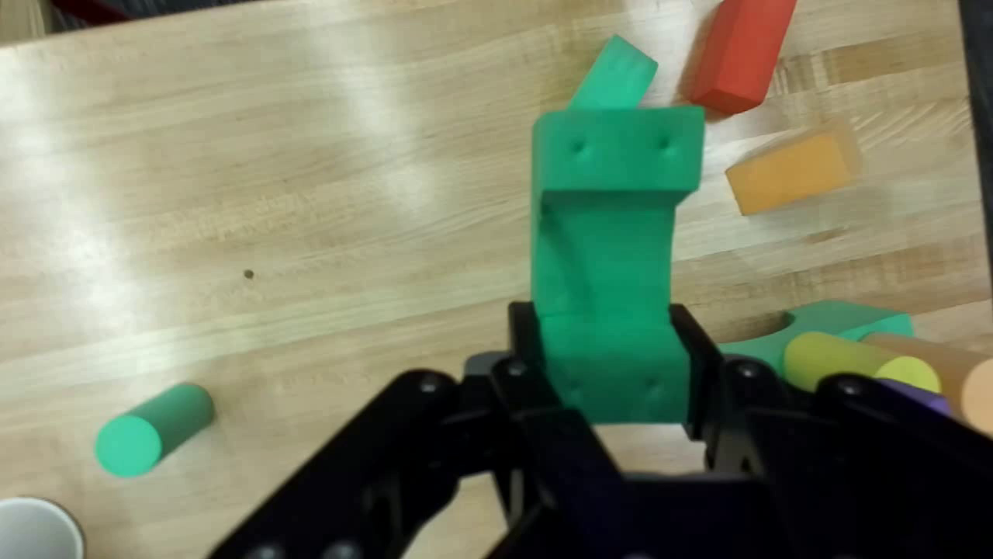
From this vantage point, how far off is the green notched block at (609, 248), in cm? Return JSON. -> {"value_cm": 15.1}
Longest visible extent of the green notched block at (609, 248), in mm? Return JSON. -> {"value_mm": 77}
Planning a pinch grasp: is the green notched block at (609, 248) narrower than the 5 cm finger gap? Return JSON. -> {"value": true}
